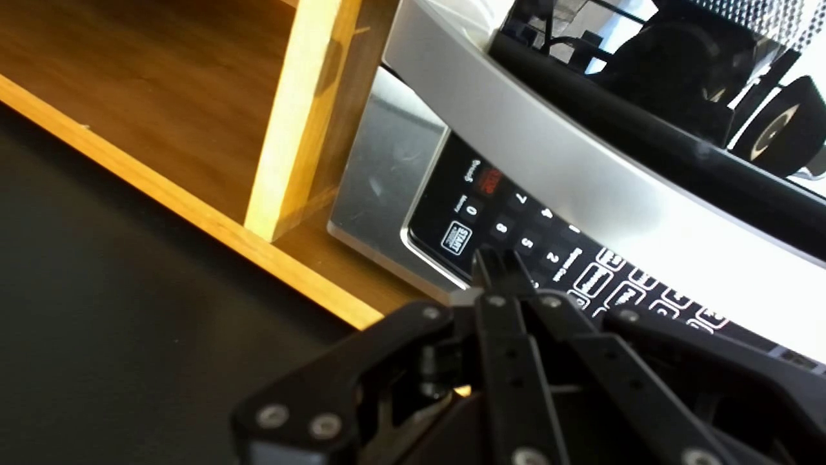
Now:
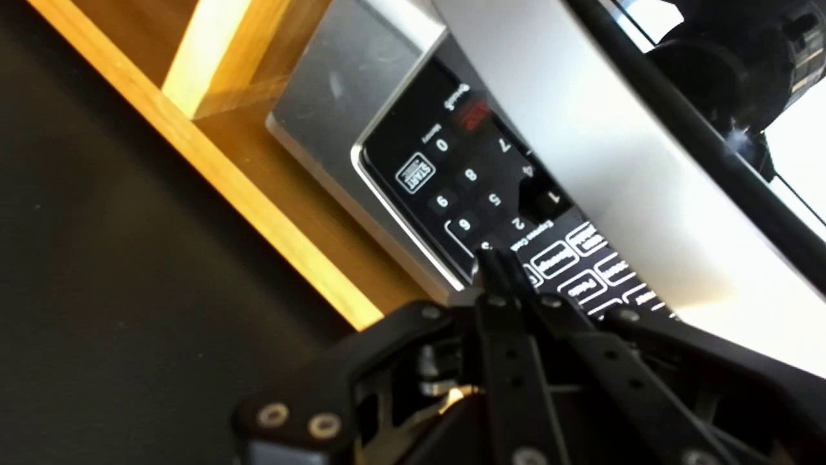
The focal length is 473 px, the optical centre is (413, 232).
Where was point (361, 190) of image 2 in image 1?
[416, 263]
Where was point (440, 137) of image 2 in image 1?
[468, 205]
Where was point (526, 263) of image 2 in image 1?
[570, 289]
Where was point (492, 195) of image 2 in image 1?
[523, 239]
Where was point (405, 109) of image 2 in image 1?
[435, 190]
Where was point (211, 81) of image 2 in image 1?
[280, 208]
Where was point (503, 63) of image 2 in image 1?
[499, 143]
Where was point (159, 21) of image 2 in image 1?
[228, 172]
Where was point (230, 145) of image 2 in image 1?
[303, 254]
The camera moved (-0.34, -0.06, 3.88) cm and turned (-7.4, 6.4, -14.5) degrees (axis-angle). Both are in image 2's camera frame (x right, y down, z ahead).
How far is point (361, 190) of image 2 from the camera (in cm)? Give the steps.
Same point in image 1: (416, 263)
Lens distortion: small
Corrected for the turn = (416, 263) rotated by (7.4, -6.4, 14.5) degrees = (363, 195)
Parallax in y = 195 - 190 = 5 px, too small to triangulate
Estimated depth ~ 21.9 cm
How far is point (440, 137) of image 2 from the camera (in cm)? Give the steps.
Same point in image 1: (468, 205)
Lens distortion: small
Corrected for the turn = (468, 205) rotated by (7.4, -6.4, 14.5) degrees = (429, 152)
Parallax in y = 152 - 137 = 15 px
Pixels from centre = 152 - 232 = -80 px
Depth = (focal length * move down - pixels from centre * move ahead) / parallax = (473 * (-0.06) - (-80) * 3.88) / 15 = (-28.38 - (-310.4)) / 15 = 282.02 / 15 = 18.8 cm
